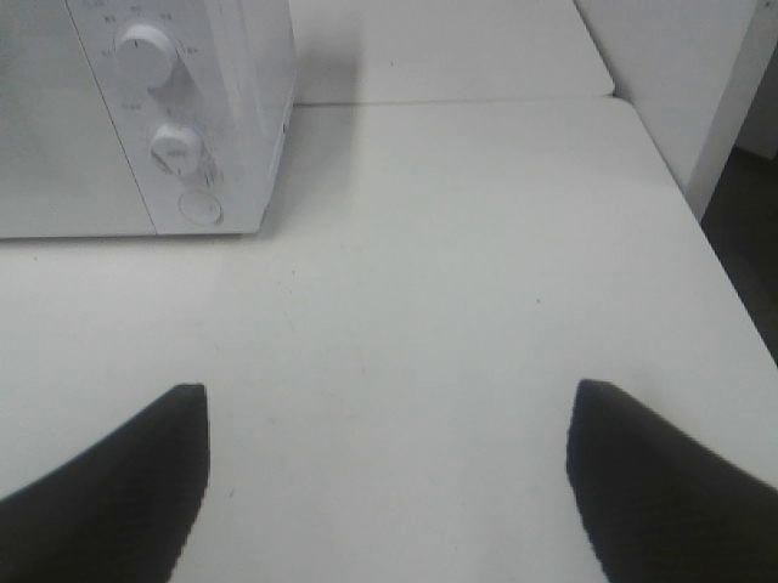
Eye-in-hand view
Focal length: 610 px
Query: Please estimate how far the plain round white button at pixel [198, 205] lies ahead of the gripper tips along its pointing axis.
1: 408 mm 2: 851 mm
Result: 1
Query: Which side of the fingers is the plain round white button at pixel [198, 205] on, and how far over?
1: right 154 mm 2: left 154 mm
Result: 2
